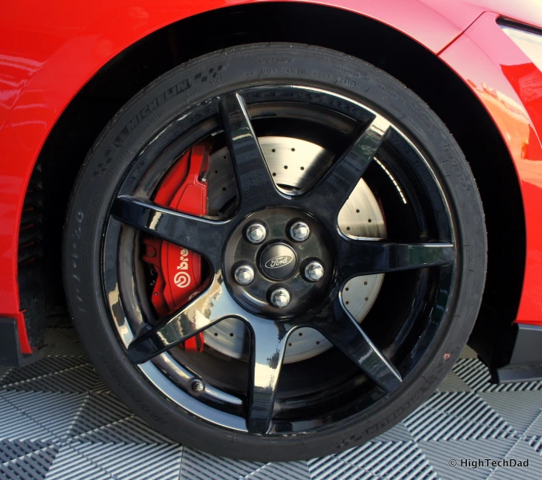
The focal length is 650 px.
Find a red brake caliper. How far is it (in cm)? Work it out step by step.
Location: (173, 255)
Edges: (181, 344), (192, 147)
Span in the image = sqrt((192 - 181)^2 + (344 - 147)^2) = 197 px
Real span ≈ 31.7 cm
Distance from the camera = focal length * real span / span in the image = 650 * 31.7 / 197 = 104.6 cm
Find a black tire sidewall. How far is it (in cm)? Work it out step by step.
Location: (163, 114)
Edges: (70, 302), (466, 162)
Span in the image = sqrt((466 - 70)^2 + (302 - 162)^2) = 420 px
Real span ≈ 62.6 cm
Distance from the camera = focal length * real span / span in the image = 650 * 62.6 / 420 = 96.9 cm
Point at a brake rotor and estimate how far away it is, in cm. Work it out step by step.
Location: (293, 179)
Edges: (293, 138), (299, 360)
Span in the image = sqrt((299 - 293)^2 + (360 - 138)^2) = 222 px
Real span ≈ 37.4 cm
Distance from the camera = focal length * real span / span in the image = 650 * 37.4 / 222 = 109.5 cm
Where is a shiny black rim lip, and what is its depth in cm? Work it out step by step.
Location: (191, 400)
Edges: (146, 378), (437, 174)
Span in the image = sqrt((437 - 146)^2 + (378 - 174)^2) = 355 px
Real span ≈ 55.2 cm
Distance from the camera = focal length * real span / span in the image = 650 * 55.2 / 355 = 101.1 cm
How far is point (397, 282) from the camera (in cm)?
111.4
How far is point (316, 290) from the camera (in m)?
1.028
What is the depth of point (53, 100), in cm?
90.6
